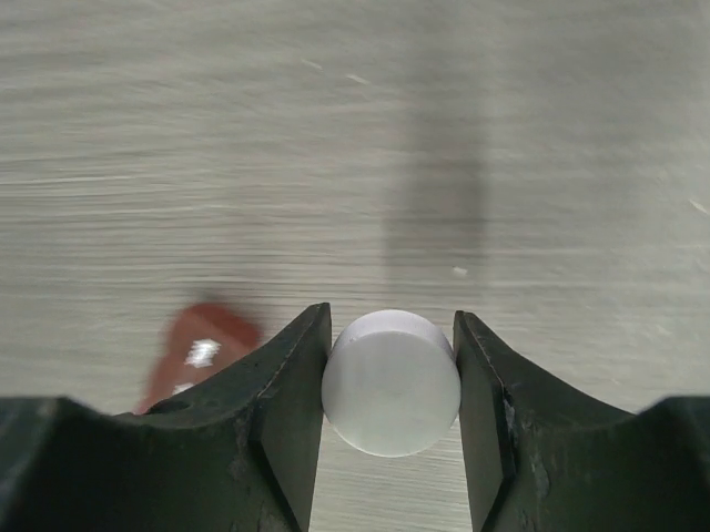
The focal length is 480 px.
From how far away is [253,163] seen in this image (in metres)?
0.222

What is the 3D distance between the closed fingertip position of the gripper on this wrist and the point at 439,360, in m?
0.027

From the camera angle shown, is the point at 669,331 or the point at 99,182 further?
the point at 99,182

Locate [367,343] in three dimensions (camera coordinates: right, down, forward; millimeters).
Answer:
(4, 20, 126)

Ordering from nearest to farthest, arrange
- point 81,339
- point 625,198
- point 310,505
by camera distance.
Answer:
point 310,505 → point 625,198 → point 81,339

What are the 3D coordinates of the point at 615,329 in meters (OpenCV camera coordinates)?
(0.108, 0.027, 0.190)

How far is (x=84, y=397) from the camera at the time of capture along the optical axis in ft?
0.965

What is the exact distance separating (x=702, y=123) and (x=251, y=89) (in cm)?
18.1

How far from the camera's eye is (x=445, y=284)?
20.8cm

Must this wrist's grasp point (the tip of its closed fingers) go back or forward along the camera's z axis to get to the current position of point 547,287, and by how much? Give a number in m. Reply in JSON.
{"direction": "forward", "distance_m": 0.045}

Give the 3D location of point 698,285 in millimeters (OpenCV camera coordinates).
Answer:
(135, 8, 175)

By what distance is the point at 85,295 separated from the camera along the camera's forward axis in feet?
0.898

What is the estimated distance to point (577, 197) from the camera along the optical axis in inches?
7.17

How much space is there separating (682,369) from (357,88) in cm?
17.8

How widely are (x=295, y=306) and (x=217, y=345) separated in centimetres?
3.9

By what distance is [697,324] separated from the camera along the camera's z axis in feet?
0.587

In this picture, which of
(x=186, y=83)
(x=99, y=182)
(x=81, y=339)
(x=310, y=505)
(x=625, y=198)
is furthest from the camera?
(x=81, y=339)

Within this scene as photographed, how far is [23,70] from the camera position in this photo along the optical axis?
24.8 cm

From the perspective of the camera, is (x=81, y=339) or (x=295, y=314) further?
(x=81, y=339)

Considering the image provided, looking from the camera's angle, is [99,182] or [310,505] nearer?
[310,505]

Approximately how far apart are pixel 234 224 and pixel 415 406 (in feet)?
0.462

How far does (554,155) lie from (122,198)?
0.205 meters

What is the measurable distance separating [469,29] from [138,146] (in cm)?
16.2

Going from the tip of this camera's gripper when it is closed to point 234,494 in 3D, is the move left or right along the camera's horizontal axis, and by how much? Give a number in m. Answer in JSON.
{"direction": "left", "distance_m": 0.028}

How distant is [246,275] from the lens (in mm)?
239

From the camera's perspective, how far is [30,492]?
3.6 centimetres

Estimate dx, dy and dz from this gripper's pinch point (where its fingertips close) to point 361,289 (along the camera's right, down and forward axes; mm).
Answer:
(-8, -6, 72)
